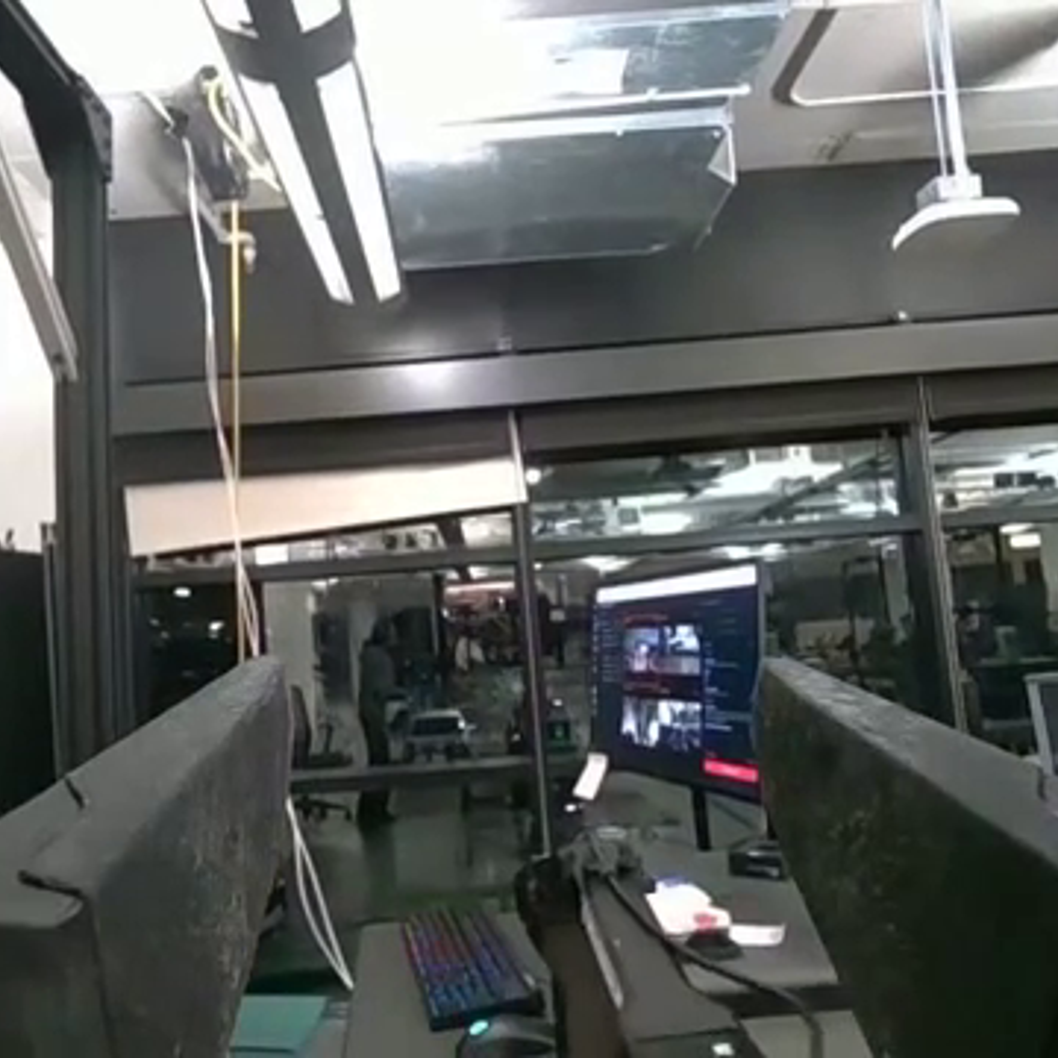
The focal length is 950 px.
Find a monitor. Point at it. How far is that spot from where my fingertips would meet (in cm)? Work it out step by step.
Where the fingertips would meet: pixel (539, 690), depth ~ 10.9 cm
Monitor: pixel (674, 621), depth ~ 142.9 cm
Forward = object depth - fingertip depth = 142.9 - 10.9 = 132.0 cm
Right of the fingertips ~ 33.0 cm
Down from the fingertips ~ 12.2 cm
Straight-line distance = sqrt(forward**2 + right**2 + down**2) = sqrt(132.0**2 + 33.0**2 + 12.2**2) = 136.6 cm
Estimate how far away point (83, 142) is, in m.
0.75
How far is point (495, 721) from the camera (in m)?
3.65
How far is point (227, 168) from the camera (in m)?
3.24
